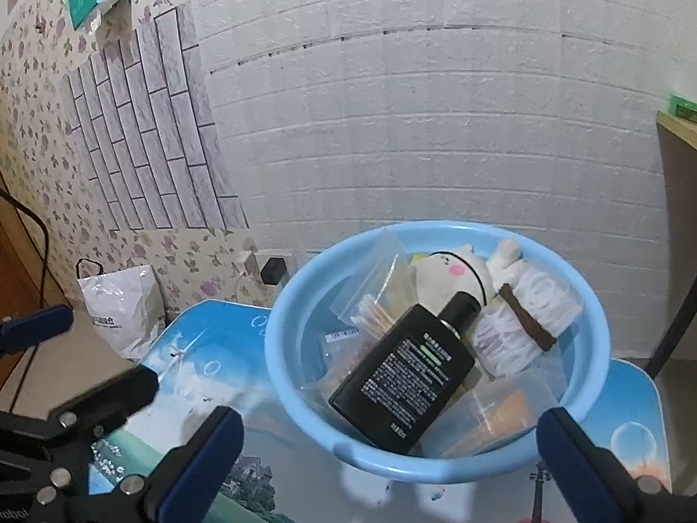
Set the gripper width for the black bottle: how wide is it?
5.9 cm
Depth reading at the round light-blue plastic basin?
28.6 cm
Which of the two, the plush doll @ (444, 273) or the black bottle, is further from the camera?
the plush doll
